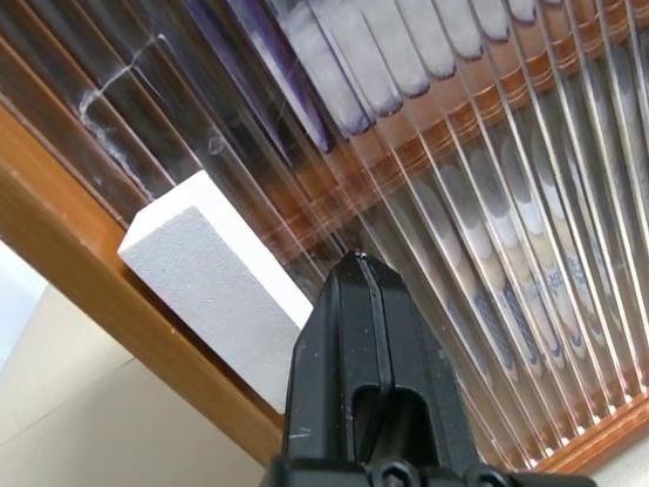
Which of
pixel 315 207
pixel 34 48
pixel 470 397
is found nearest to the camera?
pixel 34 48

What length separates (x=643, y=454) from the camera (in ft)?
0.528

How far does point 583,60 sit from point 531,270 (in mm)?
52

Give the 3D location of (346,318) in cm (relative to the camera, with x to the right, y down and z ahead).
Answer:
(0.4, 1.4, 8.4)

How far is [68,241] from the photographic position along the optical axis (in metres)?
0.077

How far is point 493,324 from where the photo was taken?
0.124 m

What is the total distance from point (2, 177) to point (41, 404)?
1.276ft

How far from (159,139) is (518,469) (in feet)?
0.485

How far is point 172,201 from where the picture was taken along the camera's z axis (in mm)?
85

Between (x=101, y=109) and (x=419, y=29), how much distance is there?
65mm

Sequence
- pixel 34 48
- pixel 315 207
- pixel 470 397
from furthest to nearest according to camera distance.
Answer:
pixel 470 397 → pixel 315 207 → pixel 34 48

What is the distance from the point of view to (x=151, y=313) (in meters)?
0.087

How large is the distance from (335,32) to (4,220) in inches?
2.71

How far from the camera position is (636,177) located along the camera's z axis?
123 millimetres

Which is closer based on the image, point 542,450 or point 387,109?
point 387,109

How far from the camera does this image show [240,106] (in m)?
0.091

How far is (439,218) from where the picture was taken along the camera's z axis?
4.25 inches

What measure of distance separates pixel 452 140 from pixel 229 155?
52 mm

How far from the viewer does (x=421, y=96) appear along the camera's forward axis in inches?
4.01

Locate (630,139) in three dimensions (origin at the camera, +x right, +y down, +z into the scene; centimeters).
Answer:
(7.9, -2.7, 11.7)

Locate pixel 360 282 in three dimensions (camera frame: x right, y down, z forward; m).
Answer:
(0.007, 0.008, 0.097)

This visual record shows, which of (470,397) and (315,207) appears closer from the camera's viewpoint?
(315,207)

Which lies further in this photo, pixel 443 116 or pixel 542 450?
pixel 542 450
